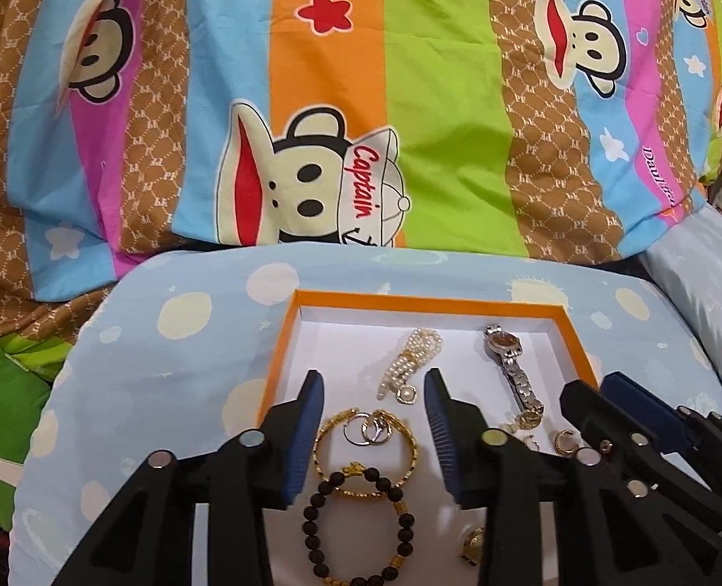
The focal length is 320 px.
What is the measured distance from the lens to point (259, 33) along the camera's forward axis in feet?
0.83

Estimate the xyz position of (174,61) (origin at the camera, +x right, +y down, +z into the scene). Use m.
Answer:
(-0.238, -0.291, 0.277)

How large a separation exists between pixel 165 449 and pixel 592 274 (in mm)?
429

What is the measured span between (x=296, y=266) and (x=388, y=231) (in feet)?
0.35

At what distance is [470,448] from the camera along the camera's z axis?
0.245 ft

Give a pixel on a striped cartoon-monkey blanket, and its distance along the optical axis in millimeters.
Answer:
(373, 111), 313 millimeters

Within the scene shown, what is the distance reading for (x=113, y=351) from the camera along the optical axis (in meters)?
0.21

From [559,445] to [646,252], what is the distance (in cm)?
32.6

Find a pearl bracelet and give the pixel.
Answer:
(409, 359)

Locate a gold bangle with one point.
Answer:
[409,456]

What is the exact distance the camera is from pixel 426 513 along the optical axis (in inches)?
5.55

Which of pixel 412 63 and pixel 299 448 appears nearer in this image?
pixel 299 448

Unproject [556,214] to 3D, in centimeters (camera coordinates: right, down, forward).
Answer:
(23.0, -9.4, 32.3)

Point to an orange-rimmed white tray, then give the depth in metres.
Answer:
(289, 336), 0.208 metres

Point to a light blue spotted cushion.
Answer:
(174, 351)

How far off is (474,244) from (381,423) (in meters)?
0.24

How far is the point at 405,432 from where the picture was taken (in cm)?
17.3

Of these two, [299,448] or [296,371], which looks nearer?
[299,448]

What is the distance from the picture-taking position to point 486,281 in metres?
0.28

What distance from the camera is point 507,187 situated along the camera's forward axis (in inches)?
13.63

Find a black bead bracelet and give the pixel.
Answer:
(357, 529)

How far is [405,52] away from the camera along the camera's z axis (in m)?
0.30

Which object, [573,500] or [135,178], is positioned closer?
[573,500]
